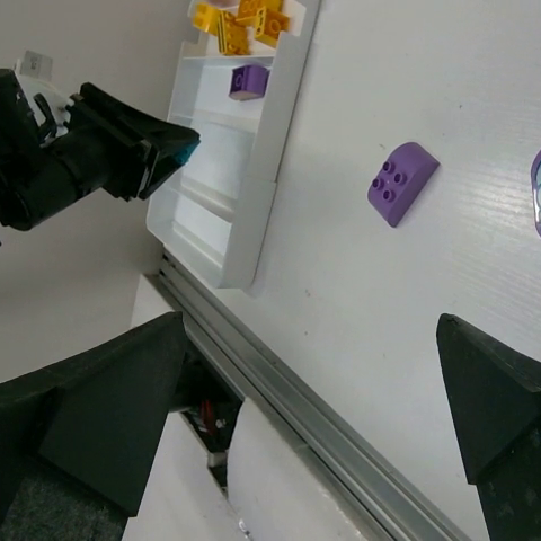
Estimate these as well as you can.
Question: If rows were numbered upward starting from the bottom edge, which of the purple brick at (410, 166) or the yellow brick at (273, 23) would be in a higher-numbered row?
Answer: The yellow brick

Question: Turn the image a quarter turn anticlockwise: which of the yellow brick at (273, 23) or the purple brick at (410, 166) is then nearer the left-hand edge?
Answer: The yellow brick

Question: In 'from the camera, the yellow brick at (273, 23) is on the ___ of the purple brick at (410, 166)', which option is incorrect, left or right?
Answer: Right

Question: Scanning the image like a line of Arabic text, which would you come to first, the yellow brick at (273, 23) or the purple brick at (410, 166)?
Answer: The purple brick

